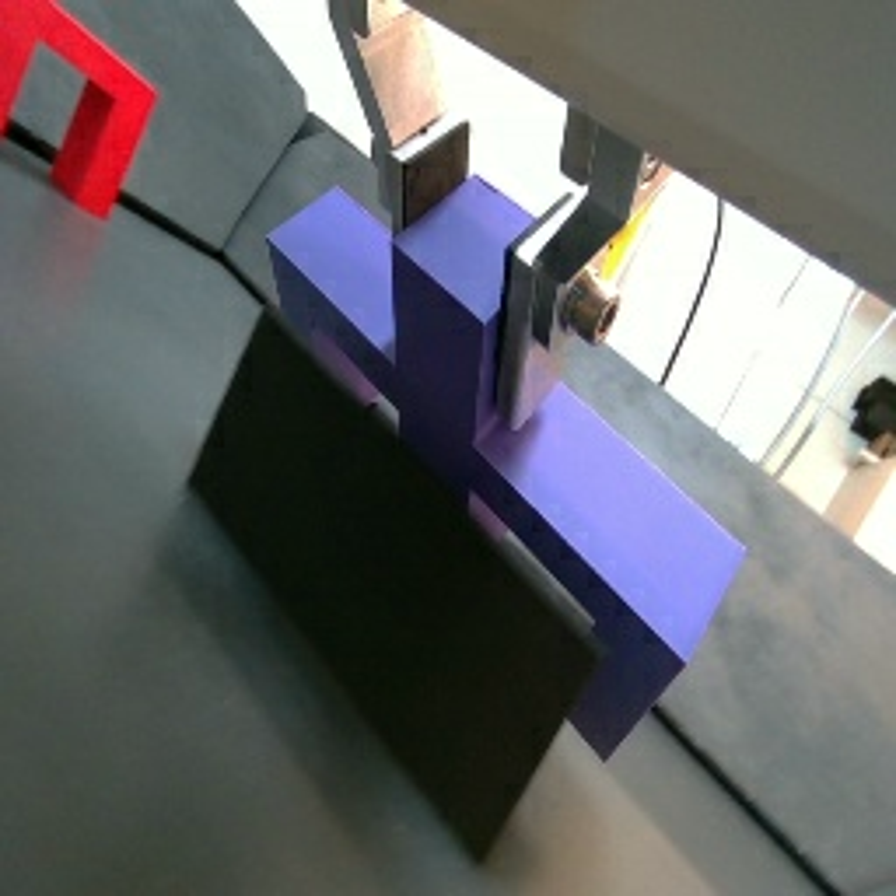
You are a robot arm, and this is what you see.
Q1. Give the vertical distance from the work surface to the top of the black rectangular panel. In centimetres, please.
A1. 4.6

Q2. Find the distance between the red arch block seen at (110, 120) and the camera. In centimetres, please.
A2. 31.2

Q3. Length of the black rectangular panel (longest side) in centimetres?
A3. 11.8

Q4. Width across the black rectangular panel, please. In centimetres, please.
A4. 5.1

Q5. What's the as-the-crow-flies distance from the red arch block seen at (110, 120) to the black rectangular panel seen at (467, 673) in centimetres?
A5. 32.2

